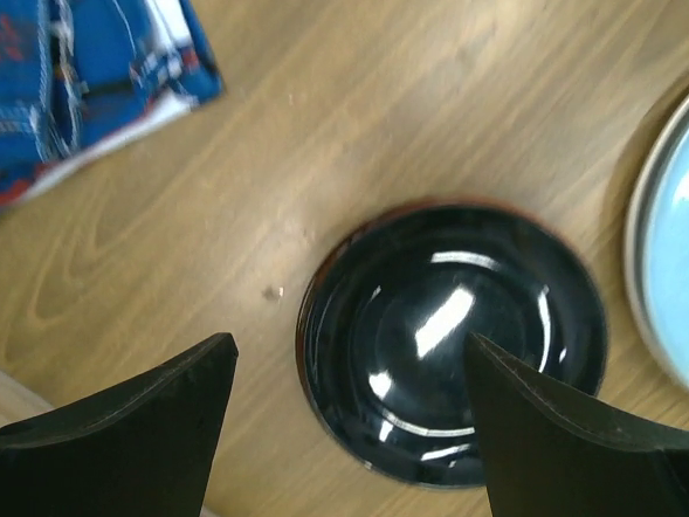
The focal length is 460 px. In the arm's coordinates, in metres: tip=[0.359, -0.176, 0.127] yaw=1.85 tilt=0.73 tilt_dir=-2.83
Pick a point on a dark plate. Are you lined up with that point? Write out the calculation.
Dark plate: pixel (429, 274)
Spot straight below the gripper: (358, 301)
Gap right in the image ≈ 0.035 m
Gap up in the image ≈ 0.013 m
Image right, in the arm's axes = (cos(yaw), sin(yaw)) = (cos(1.85), sin(1.85)) = (-0.276, 0.961)
Image up, in the arm's axes = (-sin(yaw), cos(yaw)) = (-0.961, -0.276)
Move = gap right · image right + gap up · image up = 0.035 · (-0.276, 0.961) + 0.013 · (-0.961, -0.276) = (-0.022, 0.030) m
Target = tip + move = (0.359, -0.176) + (-0.022, 0.030) = (0.337, -0.146) m
Distance to move = √((-0.022)² + 0.030²) = 0.037 m
Lined up (within 0.02 m)? 0.037 ≥ 0.02, so no
